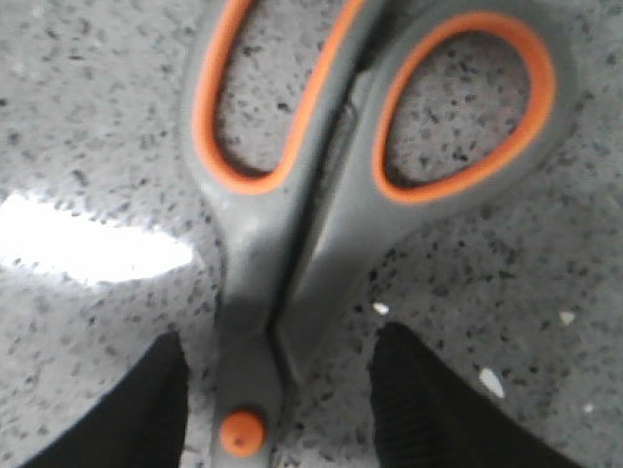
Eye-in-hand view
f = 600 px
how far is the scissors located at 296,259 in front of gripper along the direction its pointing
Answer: 2.1 centimetres.
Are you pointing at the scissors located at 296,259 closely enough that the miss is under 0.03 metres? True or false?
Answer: True.
